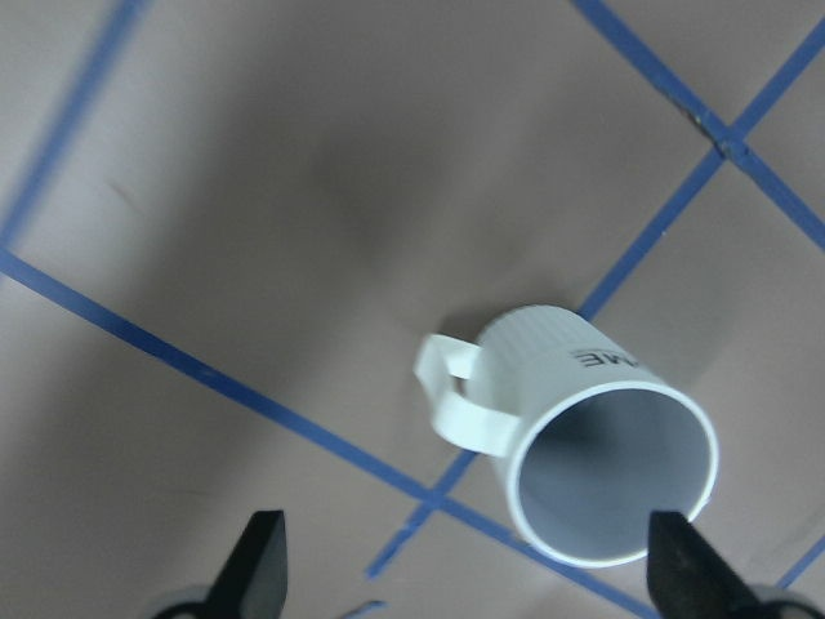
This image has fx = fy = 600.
How should the TCP move, along its own three axes, to reach the cup at <534, 419>? 37 millimeters to the right, 3 millimeters up and 90 millimeters forward
